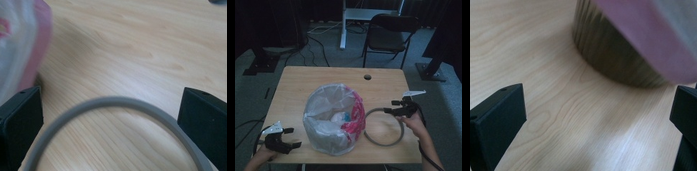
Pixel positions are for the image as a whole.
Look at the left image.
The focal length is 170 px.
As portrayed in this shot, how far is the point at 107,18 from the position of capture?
1.187 ft

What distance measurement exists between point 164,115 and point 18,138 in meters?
0.175

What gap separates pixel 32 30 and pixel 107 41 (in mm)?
159

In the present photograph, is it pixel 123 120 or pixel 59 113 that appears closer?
pixel 123 120

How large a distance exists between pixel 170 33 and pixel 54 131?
0.241m

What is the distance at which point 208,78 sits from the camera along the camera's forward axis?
0.229 meters

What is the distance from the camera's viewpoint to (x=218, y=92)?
0.216 m

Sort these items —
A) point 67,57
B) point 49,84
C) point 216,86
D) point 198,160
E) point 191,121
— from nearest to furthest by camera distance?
point 191,121 → point 198,160 → point 216,86 → point 49,84 → point 67,57

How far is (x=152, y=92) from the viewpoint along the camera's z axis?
23.7cm

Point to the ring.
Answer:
[54, 126]

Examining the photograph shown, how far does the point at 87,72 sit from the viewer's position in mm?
287

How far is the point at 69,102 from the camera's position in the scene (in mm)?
260

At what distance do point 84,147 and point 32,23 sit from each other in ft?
0.535

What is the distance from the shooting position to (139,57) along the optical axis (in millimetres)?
277

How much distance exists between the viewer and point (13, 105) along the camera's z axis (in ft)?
0.233

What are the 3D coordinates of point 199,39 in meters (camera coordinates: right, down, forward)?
(0.127, -0.068, 0.268)

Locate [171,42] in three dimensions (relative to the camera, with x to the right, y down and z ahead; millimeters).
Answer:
(90, -68, 279)

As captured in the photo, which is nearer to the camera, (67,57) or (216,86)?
(216,86)
